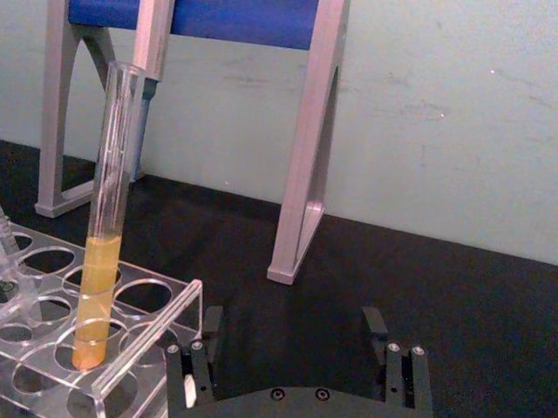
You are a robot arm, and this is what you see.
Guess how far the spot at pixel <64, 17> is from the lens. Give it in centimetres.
34.1 centimeters.
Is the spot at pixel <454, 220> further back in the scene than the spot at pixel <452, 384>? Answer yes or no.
Yes.
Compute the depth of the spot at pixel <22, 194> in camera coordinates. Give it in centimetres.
42.6 centimeters.
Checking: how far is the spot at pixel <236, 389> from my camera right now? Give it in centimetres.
22.4 centimeters.
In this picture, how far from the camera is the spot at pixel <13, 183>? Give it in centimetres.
45.4 centimeters.
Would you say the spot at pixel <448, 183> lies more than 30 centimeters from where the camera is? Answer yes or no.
Yes.
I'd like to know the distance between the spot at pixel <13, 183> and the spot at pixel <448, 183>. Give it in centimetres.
56.4 centimeters.
